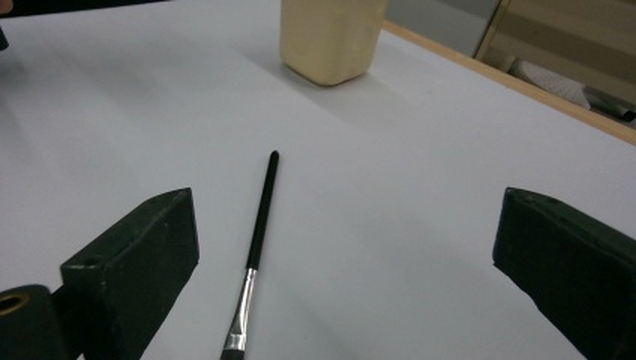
- line length the surface at (237, 270) to the surface at (530, 285): 14.2 cm
- the surface at (237, 270) depth value: 18.0 cm
- farther item, the surface at (453, 315) vs the surface at (479, 156): The surface at (479, 156)
- nearer to lens (the surface at (530, 285) / the surface at (377, 288)): The surface at (530, 285)
